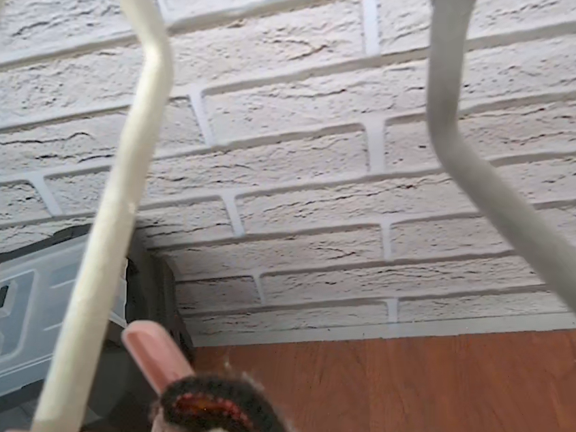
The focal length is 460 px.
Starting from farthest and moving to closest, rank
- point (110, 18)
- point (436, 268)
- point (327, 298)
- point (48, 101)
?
point (327, 298) > point (436, 268) > point (48, 101) > point (110, 18)

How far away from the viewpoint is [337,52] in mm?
331

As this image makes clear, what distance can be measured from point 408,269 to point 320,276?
0.084 metres

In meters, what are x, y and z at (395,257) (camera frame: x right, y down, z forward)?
(0.099, 0.037, 0.421)

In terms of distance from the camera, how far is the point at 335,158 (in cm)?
37.5

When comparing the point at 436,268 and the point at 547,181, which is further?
the point at 436,268

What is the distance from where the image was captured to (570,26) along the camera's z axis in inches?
11.97

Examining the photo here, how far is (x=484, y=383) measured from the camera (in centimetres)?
40.3

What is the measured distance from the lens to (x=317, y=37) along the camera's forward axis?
1.075ft

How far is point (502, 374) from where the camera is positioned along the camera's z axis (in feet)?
1.333

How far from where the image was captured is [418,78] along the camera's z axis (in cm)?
33.3

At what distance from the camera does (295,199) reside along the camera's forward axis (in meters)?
0.402

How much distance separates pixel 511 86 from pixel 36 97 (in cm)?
35.9

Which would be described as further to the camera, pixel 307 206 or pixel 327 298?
pixel 327 298

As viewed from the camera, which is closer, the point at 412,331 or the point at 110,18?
the point at 110,18

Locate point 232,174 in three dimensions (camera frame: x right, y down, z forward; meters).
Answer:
(-0.047, -0.032, 0.397)

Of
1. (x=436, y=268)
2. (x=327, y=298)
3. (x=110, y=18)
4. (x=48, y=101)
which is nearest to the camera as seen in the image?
(x=110, y=18)

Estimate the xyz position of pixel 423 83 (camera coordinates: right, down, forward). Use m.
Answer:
(0.096, -0.086, 0.335)

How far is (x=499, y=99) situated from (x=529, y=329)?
0.226m

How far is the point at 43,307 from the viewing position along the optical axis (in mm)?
323

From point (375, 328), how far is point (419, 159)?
0.184 meters

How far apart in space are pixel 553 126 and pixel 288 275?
25.1 cm
